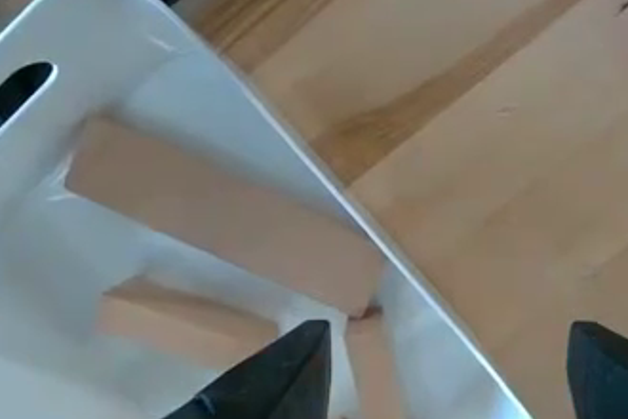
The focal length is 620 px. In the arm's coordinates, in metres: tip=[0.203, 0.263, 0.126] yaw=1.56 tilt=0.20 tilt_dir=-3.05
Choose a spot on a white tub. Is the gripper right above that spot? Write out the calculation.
White tub: at (134, 279)
Going straight down, the gripper lands at: (437, 242)
Offset right in the picture ≈ -0.122 m
Offset up in the picture ≈ -0.014 m
Picture right, in the arm's axes = (cos(yaw), sin(yaw)) = (cos(1.56), sin(1.56)) = (0.011, 1.000)
Picture up, in the arm's axes = (-sin(yaw), cos(yaw)) = (-1.000, 0.011)
Move = offset right × picture right + offset up × picture up = -0.122 × (0.011, 1.000) + (-0.014) × (-1.000, 0.011) = (0.013, -0.122) m
Goal = tip + move = (0.203, 0.263) + (0.013, -0.122) = (0.216, 0.141) m
Distance to move = √(0.013² + (-0.122)²) = 0.123 m
Lined up (within 0.02 m)? 0.123 ≥ 0.02, so no
